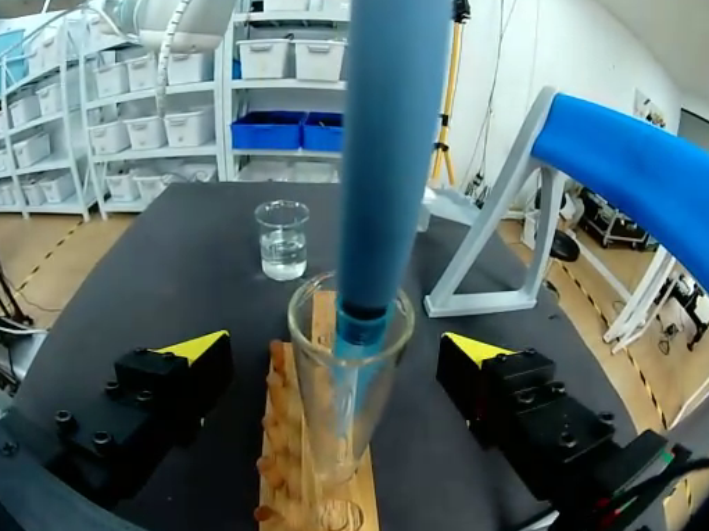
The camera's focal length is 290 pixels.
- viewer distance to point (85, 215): 162.5 centimeters
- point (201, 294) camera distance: 32.0 centimeters
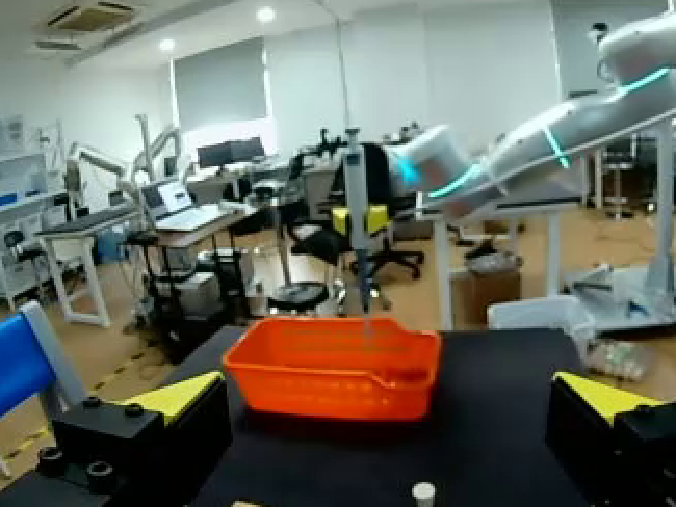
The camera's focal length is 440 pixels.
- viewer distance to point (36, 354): 33.8 centimeters
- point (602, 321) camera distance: 188.5 centimeters
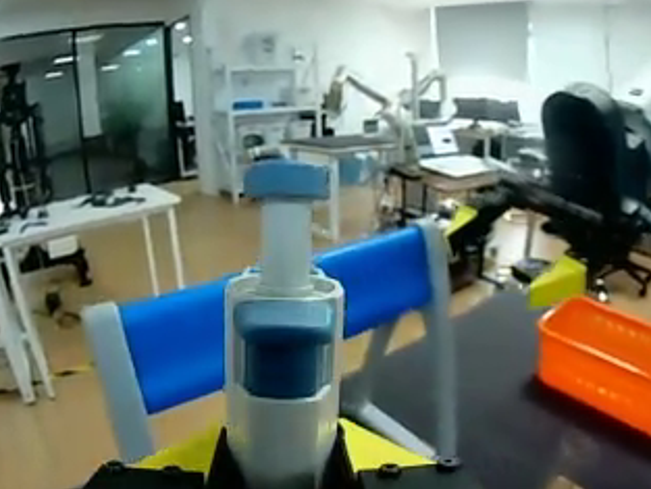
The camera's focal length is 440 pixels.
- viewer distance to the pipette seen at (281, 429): 9.9 centimeters
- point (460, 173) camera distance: 217.4 centimeters
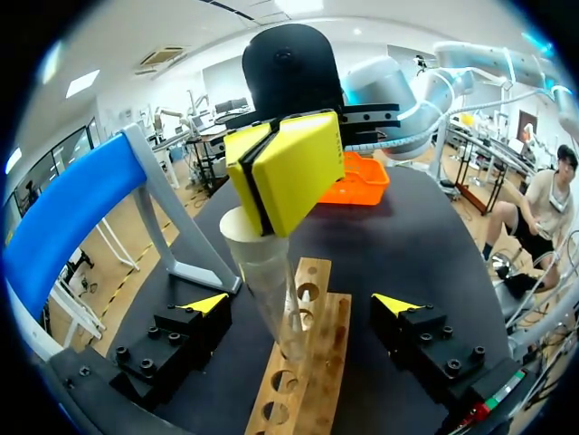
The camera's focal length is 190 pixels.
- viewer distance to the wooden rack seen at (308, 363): 13.0 centimeters
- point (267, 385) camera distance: 11.4 centimeters
